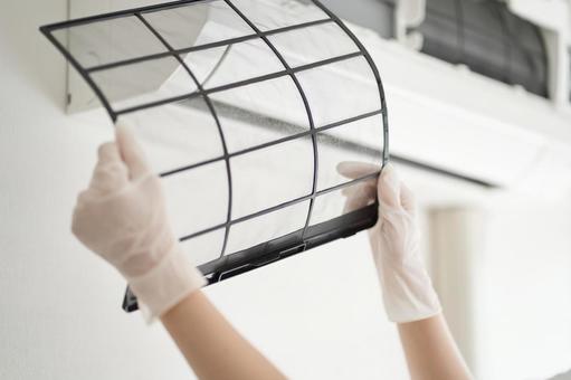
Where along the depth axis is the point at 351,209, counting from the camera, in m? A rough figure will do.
about 1.35 m
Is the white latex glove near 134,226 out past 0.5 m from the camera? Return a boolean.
true
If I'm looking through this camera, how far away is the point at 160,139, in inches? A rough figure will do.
about 46 in
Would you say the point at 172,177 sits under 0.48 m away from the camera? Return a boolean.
false
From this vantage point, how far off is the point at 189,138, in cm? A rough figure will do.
about 119 cm
